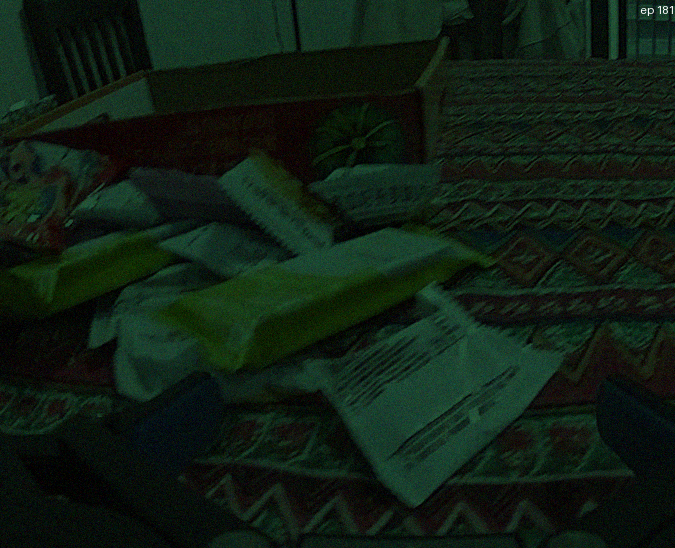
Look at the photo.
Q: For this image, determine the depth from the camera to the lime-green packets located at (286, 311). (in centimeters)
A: 19.5
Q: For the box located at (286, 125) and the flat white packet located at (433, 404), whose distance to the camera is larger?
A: box
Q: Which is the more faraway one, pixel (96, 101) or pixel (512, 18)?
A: pixel (512, 18)
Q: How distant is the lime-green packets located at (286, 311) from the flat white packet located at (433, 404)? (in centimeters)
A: 5.8
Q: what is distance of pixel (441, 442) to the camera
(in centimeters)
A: 17.3
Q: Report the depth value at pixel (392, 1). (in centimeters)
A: 123.3
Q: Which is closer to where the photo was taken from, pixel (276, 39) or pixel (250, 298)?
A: pixel (250, 298)
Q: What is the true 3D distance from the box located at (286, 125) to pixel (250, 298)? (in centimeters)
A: 16.4
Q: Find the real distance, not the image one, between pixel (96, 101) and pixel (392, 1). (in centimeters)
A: 93.0
